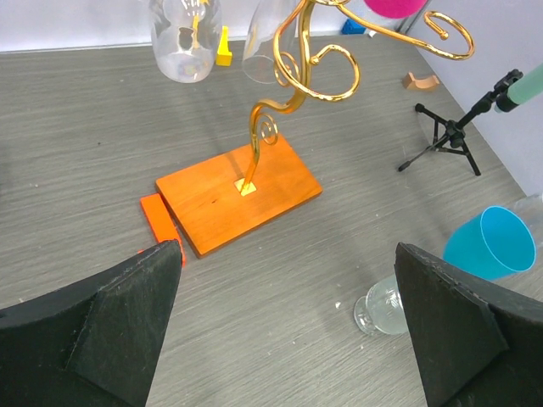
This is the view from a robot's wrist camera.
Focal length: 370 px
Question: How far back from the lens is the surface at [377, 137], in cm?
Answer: Roughly 68.0 cm from the viewpoint.

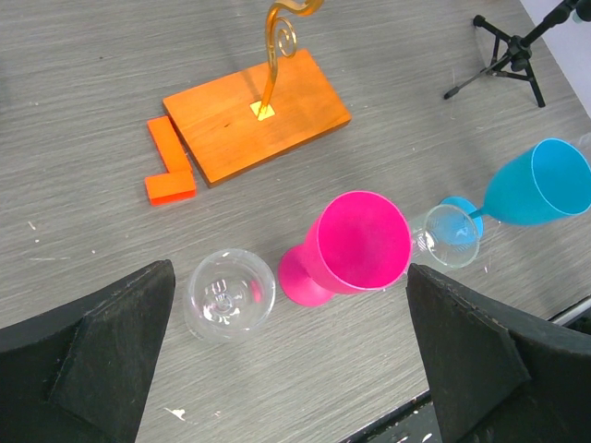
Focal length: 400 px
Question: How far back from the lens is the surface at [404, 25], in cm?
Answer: Roughly 63.9 cm from the viewpoint.

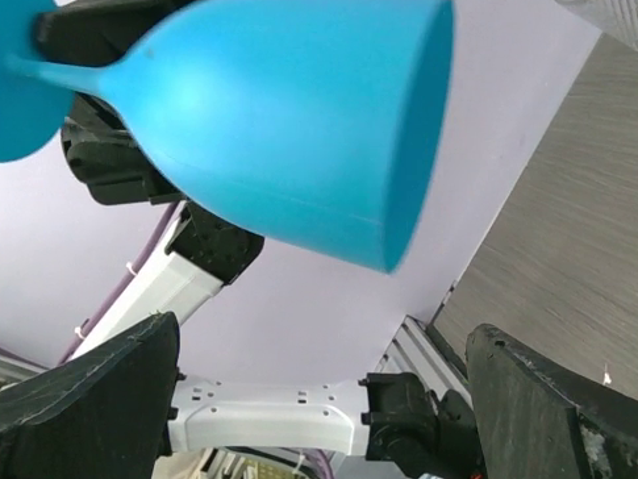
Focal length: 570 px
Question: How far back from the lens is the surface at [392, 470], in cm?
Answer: Roughly 75.4 cm from the viewpoint.

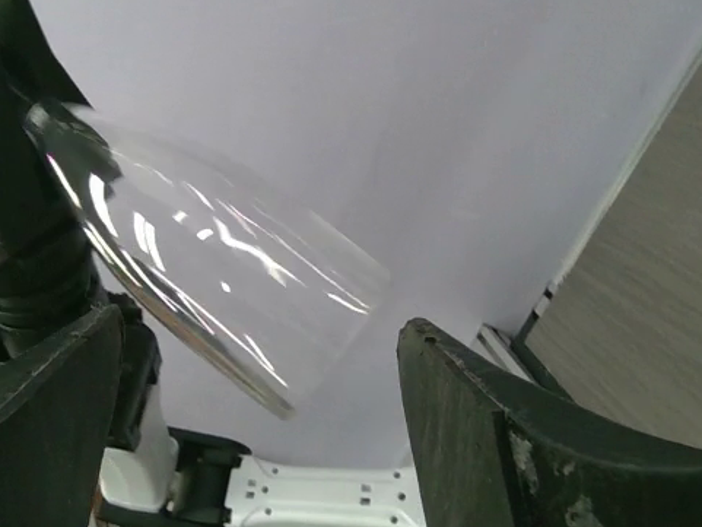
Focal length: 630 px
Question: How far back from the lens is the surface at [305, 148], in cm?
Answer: Roughly 68.6 cm from the viewpoint.

